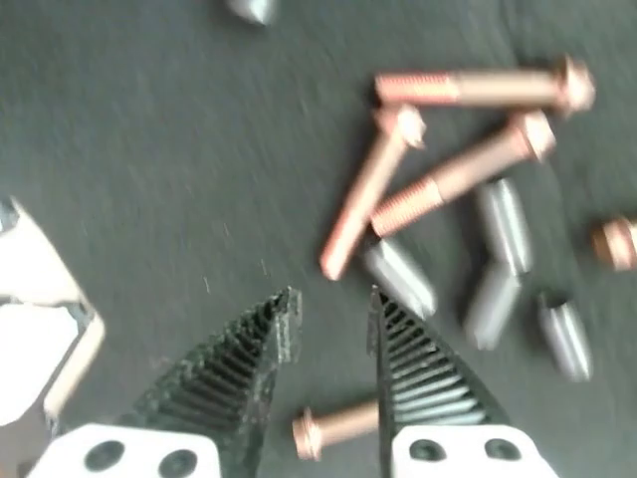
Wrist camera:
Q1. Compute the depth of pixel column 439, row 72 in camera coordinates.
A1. 7 in.

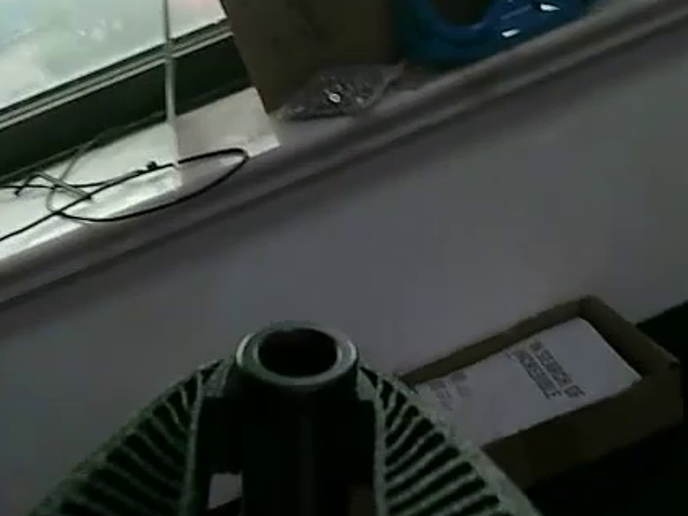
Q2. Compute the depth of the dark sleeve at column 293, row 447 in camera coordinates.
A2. 5 in.

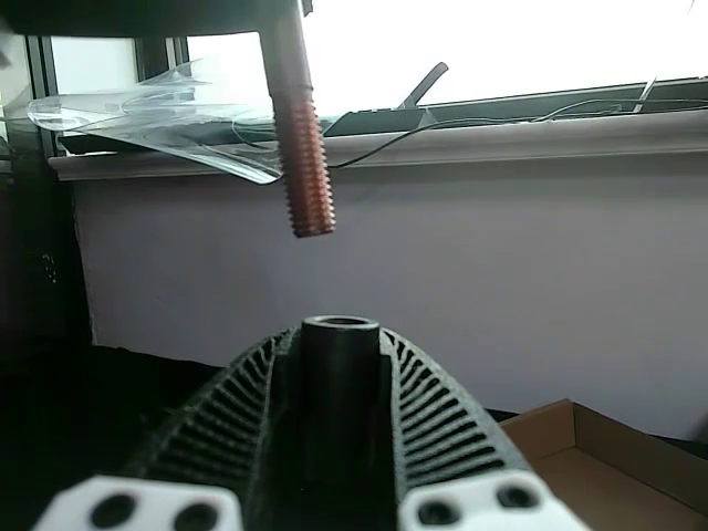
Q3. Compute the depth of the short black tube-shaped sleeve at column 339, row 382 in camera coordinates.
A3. 5 in.

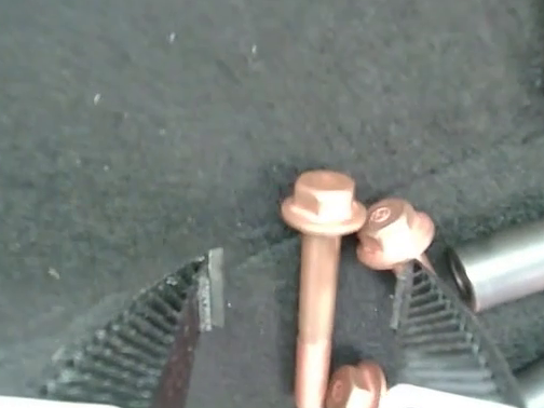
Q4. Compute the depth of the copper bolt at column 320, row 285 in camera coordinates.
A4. 5 in.

